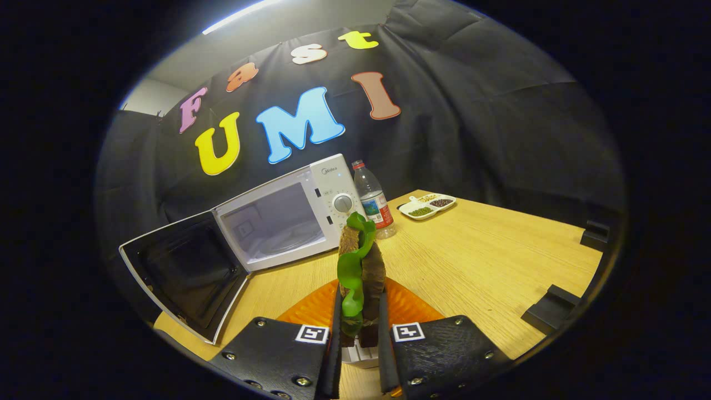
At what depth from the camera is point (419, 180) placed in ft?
2.512

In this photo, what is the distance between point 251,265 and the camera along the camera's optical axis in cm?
43.1

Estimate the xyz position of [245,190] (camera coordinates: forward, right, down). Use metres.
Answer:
(0.681, -0.502, -0.083)

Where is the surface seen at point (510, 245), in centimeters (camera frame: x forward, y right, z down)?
(22.4, 25.5, 7.4)

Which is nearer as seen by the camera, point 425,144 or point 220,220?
point 220,220

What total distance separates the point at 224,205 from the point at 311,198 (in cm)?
24.2

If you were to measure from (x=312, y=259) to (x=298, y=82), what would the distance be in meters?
0.836

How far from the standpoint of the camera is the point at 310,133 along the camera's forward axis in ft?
2.124

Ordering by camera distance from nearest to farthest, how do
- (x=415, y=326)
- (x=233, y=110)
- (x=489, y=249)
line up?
(x=415, y=326)
(x=489, y=249)
(x=233, y=110)

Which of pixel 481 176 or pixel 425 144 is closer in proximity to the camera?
pixel 481 176

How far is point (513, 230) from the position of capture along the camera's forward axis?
25.4 centimetres

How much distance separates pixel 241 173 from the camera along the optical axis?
0.660m

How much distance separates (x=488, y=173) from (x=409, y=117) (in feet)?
1.406

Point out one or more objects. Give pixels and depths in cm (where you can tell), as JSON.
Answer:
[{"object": "toy sandwich", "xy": [360, 267]}, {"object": "wooden table", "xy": [488, 267], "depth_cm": 21.0}, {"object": "white microwave", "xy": [289, 213]}, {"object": "orange plate", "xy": [410, 309], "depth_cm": 8.4}, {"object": "clear water bottle", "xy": [374, 203]}, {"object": "microwave door", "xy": [185, 274]}]

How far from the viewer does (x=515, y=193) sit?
0.491 meters

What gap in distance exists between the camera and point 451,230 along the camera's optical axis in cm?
35.9

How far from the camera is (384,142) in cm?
70.4

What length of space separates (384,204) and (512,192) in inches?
20.43
